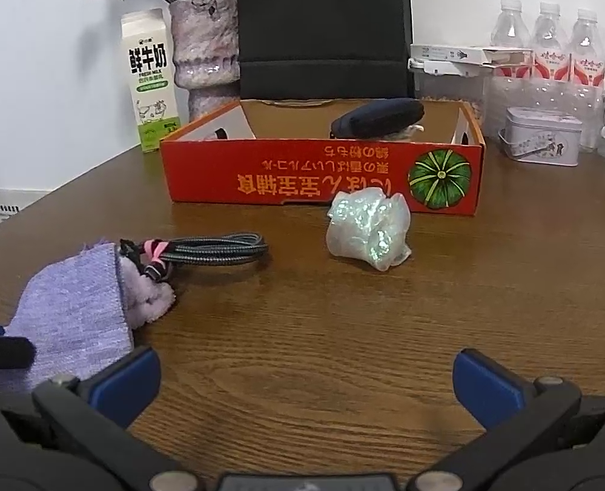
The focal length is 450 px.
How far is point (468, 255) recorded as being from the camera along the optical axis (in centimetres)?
34.5

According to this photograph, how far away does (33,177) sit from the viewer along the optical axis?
106.6 cm

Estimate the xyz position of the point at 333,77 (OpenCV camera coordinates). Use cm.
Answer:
(4.3, -23.8, 60.5)

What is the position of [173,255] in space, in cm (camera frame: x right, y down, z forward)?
(-9.2, 0.7, 31.1)

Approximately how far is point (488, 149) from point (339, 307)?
1.388 ft

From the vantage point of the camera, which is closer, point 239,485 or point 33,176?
point 239,485

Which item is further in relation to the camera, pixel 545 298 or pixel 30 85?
pixel 30 85

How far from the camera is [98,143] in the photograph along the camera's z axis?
93.8 centimetres

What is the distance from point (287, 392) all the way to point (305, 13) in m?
0.533

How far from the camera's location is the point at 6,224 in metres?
0.484

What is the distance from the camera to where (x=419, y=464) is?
0.184 meters

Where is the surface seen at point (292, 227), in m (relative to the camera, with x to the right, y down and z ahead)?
(-0.009, -0.016, 0.407)

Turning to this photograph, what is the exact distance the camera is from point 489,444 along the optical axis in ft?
0.211

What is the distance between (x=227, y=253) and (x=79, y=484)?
26.8 cm

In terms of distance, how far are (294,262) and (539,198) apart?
28.3 centimetres

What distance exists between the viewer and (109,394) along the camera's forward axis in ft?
0.319

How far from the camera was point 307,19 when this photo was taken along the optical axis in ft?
1.902

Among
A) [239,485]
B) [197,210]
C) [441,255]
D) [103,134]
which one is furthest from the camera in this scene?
[103,134]

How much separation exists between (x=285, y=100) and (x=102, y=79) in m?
0.489

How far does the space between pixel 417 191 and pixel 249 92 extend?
0.362 meters

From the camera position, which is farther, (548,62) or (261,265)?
(548,62)

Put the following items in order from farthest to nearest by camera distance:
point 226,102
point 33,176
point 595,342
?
point 33,176 → point 226,102 → point 595,342

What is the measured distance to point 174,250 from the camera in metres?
0.313
